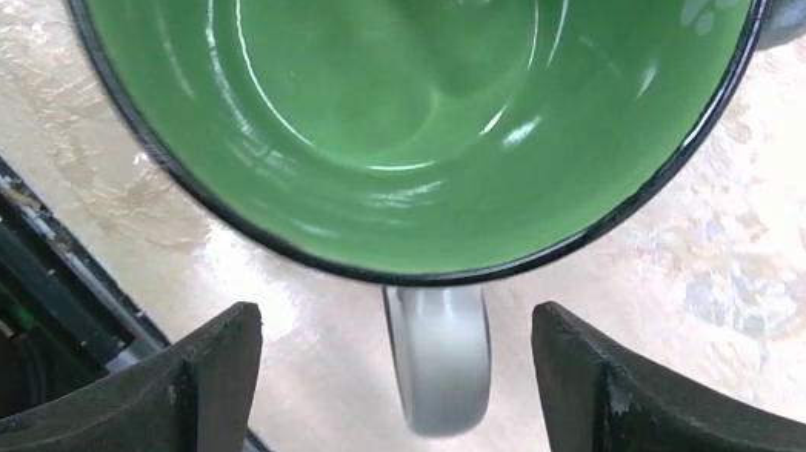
How much reach is still needed along the approach axis to get level with the green cup at pixel (423, 80), in inches?
About 3.3 inches
What lateral offset do the fingertips have to make up to be aligned with the green cup at pixel (423, 80), in inches?
Right 0.3 inches
